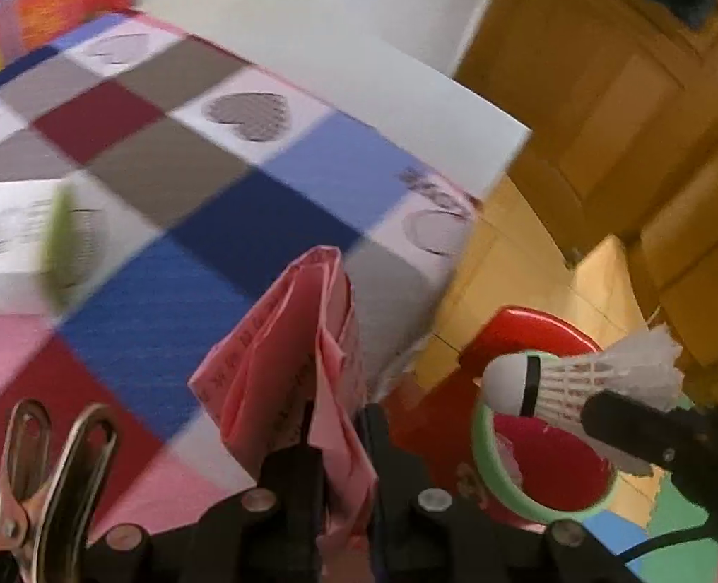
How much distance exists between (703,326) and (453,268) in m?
1.470

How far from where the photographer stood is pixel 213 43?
30.0cm

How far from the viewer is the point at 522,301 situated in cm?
127.7

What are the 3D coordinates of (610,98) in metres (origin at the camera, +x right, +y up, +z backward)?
(0.789, 0.601, -1.085)

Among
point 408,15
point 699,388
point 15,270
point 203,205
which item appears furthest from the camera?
point 699,388

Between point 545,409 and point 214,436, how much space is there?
0.133 meters

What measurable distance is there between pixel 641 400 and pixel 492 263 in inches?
48.82

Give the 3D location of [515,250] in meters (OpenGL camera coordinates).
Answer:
(0.527, 0.139, -1.386)

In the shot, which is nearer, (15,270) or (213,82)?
(15,270)

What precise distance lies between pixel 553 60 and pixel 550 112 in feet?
0.616

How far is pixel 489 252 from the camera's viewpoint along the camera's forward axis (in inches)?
52.96

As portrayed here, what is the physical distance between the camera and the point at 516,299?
127.7 cm

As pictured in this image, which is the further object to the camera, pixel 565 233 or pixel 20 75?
pixel 565 233

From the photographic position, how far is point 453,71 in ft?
5.170

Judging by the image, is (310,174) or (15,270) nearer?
(15,270)

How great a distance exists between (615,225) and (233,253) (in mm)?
1375

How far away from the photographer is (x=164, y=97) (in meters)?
0.260

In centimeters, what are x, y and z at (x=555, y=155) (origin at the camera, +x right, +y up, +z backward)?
(69.1, 47.7, -135.9)

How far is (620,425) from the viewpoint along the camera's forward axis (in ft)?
0.421

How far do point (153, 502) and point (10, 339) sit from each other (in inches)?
4.10

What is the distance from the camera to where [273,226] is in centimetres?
22.4

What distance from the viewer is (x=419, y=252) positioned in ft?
0.789

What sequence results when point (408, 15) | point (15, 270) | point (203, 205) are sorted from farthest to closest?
point (408, 15)
point (203, 205)
point (15, 270)
